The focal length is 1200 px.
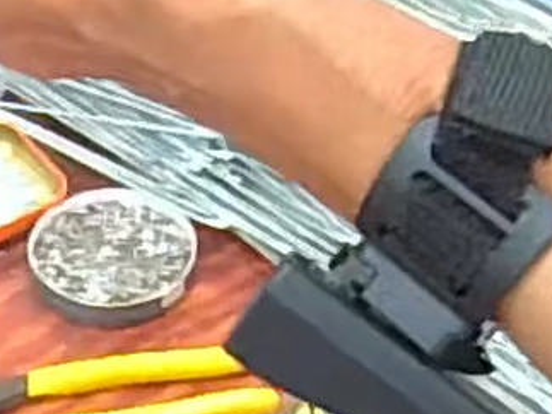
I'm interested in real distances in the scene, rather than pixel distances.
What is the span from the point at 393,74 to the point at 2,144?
0.421 meters

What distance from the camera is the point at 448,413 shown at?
28.1cm

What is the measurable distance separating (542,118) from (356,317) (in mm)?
69

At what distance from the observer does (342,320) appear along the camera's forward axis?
0.930 feet

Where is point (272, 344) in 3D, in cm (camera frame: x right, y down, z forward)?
(-0.1, 3.3, 28.8)

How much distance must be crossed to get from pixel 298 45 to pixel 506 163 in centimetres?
4.9

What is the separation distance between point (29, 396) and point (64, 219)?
0.111 meters

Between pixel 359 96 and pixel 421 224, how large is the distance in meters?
0.029

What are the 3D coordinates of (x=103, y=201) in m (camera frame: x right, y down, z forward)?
(-0.089, -0.003, 0.612)

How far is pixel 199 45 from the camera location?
0.263 meters

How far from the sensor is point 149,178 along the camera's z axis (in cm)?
62.5

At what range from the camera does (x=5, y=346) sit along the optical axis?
0.549 meters

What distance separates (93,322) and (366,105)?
33.7 centimetres

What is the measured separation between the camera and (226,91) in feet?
0.875

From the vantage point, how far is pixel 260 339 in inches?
11.34

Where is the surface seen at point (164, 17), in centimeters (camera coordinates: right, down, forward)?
(-2.4, -4.1, 26.1)

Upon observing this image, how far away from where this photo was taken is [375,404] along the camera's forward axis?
286mm

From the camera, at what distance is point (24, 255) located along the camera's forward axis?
23.05 inches
